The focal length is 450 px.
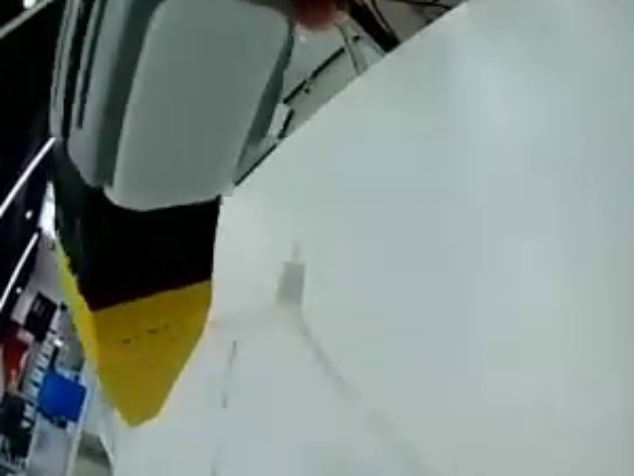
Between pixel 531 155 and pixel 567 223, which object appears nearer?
pixel 567 223

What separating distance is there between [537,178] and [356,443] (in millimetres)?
229

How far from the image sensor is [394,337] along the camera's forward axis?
317 millimetres

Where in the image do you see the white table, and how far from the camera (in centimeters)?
(622, 286), 19.0 centimeters

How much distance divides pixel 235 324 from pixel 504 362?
0.427 meters

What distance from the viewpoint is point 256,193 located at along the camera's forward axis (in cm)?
87.8

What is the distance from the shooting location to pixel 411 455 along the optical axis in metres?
0.245

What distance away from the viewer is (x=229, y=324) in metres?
0.617

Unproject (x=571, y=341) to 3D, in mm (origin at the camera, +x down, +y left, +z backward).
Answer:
(52, -130, -199)

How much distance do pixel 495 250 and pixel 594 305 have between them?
90 millimetres

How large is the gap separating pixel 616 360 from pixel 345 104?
65.8 cm

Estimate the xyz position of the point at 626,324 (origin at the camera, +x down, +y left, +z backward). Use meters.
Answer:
(0.040, -0.150, -0.178)

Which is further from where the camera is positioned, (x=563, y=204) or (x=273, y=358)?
(x=273, y=358)

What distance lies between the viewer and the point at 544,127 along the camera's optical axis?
31.3 centimetres

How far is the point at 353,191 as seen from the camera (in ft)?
1.678

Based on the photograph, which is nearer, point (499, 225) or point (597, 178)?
point (597, 178)

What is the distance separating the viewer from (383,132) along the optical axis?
54.6 centimetres

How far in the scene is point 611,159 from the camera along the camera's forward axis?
0.241 m

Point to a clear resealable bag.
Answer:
(267, 417)
